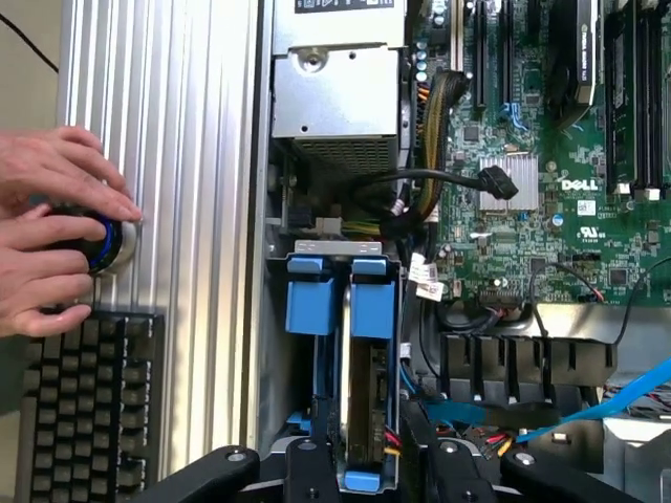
Q1. Give the depth of pixel (51, 430) relative to the camera.
A1. 36.4 cm

Q2. Give the depth of pixel (62, 56) relative to the camera.
A2. 42.8 cm

Q3. Give the depth of pixel (31, 454) relative to the camera.
A3. 36.6 cm

Q4. Give the depth of pixel (598, 486) relative to the camera.
A4. 8.4 cm

Q5. Give the depth of pixel (507, 160) relative to the camera.
A5. 32.8 cm

Q6. Give the depth of pixel (51, 387) relative to the camera.
A6. 36.7 cm

Q7. Quick one: depth of pixel (301, 45)?
A7. 20.7 cm

Q8. What is the direct line distance between pixel (31, 454) and pixel (598, 486)?
A8. 45.0 cm

